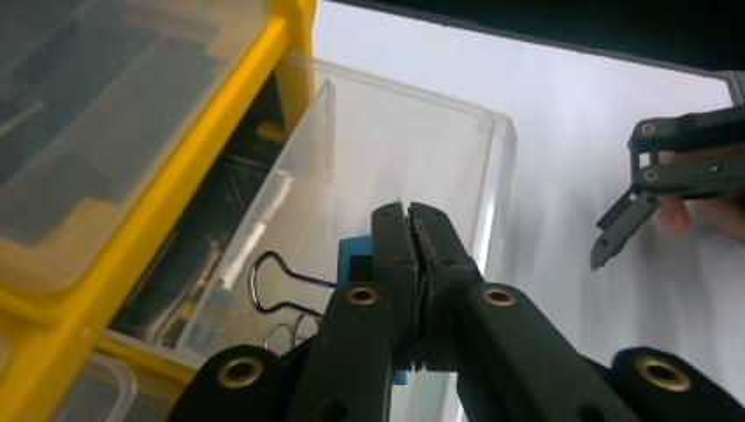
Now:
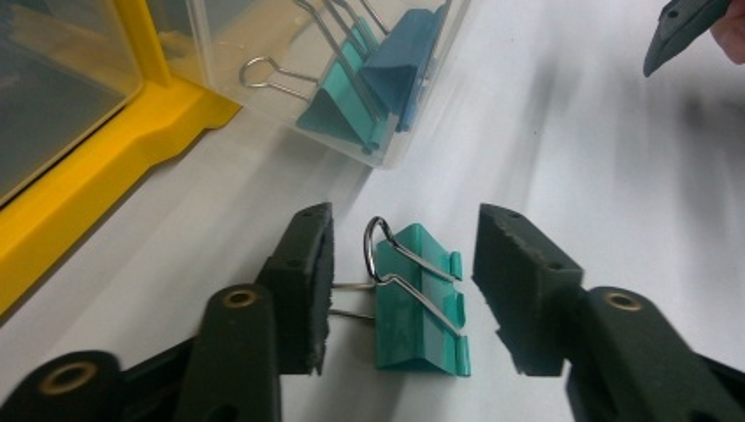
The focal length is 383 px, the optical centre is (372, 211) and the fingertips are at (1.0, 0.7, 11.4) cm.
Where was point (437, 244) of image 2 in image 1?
out of view
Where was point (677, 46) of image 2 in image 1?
[616, 243]
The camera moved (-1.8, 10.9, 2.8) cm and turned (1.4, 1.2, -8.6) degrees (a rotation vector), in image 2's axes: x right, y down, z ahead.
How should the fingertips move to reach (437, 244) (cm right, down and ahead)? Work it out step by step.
Same point in image 1: out of view, so can't triangulate
Depth ≈ 13.1 cm
Right of the camera = (x − centre x) × depth ÷ focal length = (437 − 372) × 13.1 ÷ 383 = 2.2 cm
Down from the camera = (y − centre y) × depth ÷ focal length = (244 − 211) × 13.1 ÷ 383 = 1.1 cm
From the fingertips = (right, down, depth) − fingertips = (2.2, 1.1, 13.1) − (1.0, 0.7, 11.4) = (1.2, 0.4, 1.7) cm
Between the fingers? no
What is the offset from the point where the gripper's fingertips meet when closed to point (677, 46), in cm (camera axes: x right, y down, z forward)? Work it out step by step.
Same point in image 1: (616, 243)
Lens distortion: small
Corrected for the turn = (616, 243) rotated by (-1.4, -1.2, 8.6) degrees = (598, 287)
Disparity in y = 287 − 46 = 241 px
Pixels from centre = 287 − 211 = 76 px
Depth = (focal length × move down − pixels from centre × move ahead) ÷ disparity = (383 × 10.9 − 76 × 2.8) ÷ 241 = (4174.7 − 212.8) ÷ 241 = 3961.9 ÷ 241 = 16.4 cm
Right of the camera = (x − centre x) × depth ÷ focal length = (677 − 372) × 16.4 ÷ 383 = 13.1 cm
Down from the camera = (y − centre y) × depth ÷ focal length = (46 − 211) × 16.4 ÷ 383 = -7.1 cm
From the fingertips = (right, down, depth) − fingertips = (13.1, -7.1, 16.4) − (1.0, 0.7, 11.4) = (12.1, -7.8, 5.0) cm
Between the fingers? no
